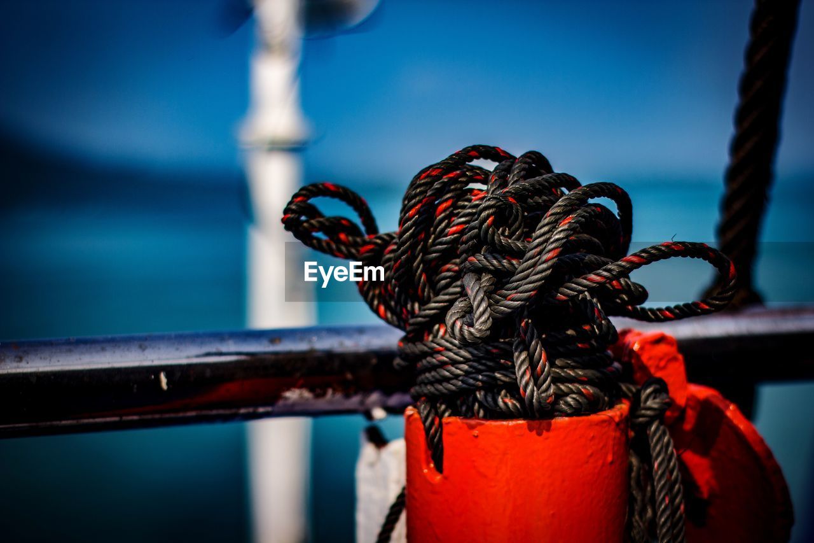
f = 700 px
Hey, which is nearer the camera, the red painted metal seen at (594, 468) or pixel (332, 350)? The red painted metal seen at (594, 468).
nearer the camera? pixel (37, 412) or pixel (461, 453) Pixel (461, 453).
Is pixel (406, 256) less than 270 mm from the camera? No.
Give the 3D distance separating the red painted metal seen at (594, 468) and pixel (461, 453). 85 mm.
